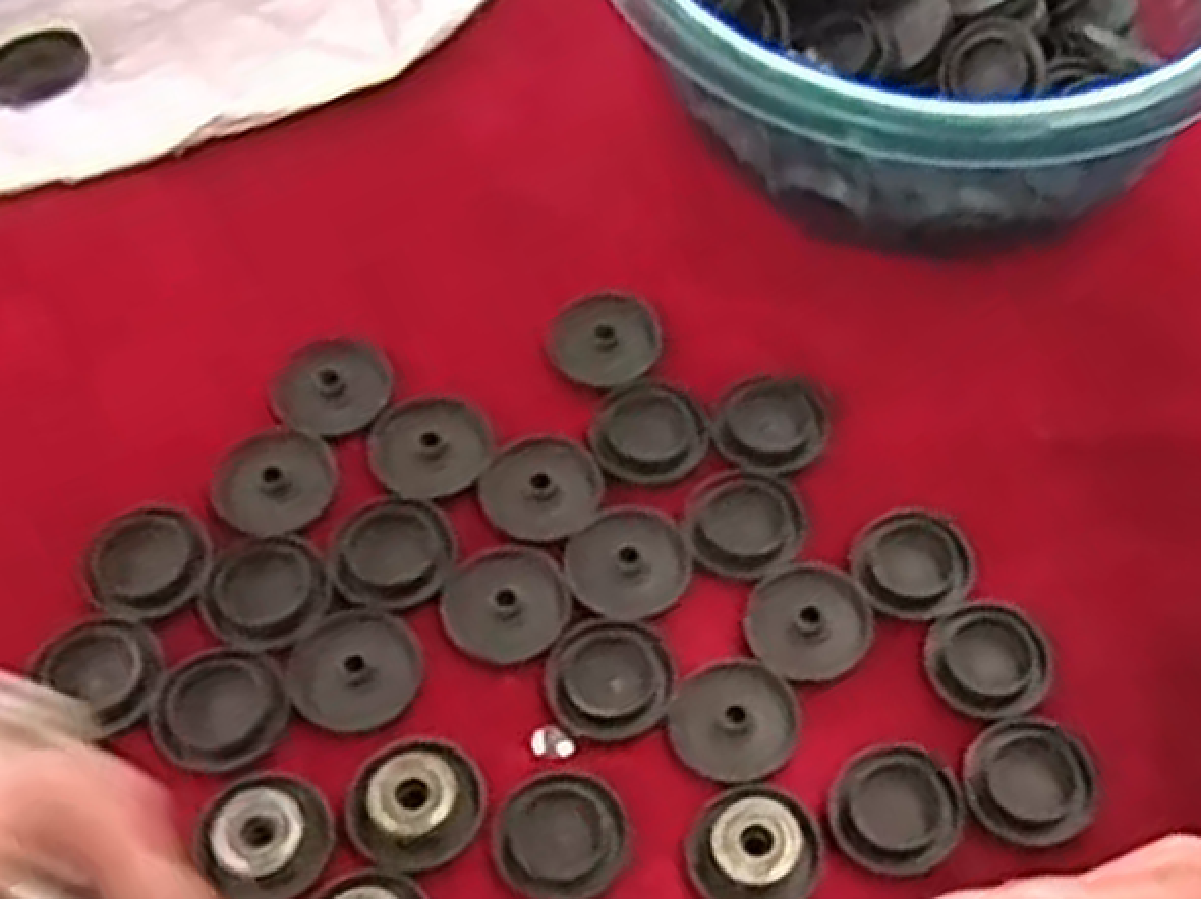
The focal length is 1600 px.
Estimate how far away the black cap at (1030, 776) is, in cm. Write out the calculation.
Opposite edges: (962, 783), (1098, 783)
True size ≈ 3.5 cm
Apparent size = 1098 - 962 = 136 px
Distance from the camera = focal length · true size / apparent size = 1600 · 3.5 / 136 = 41.2 cm
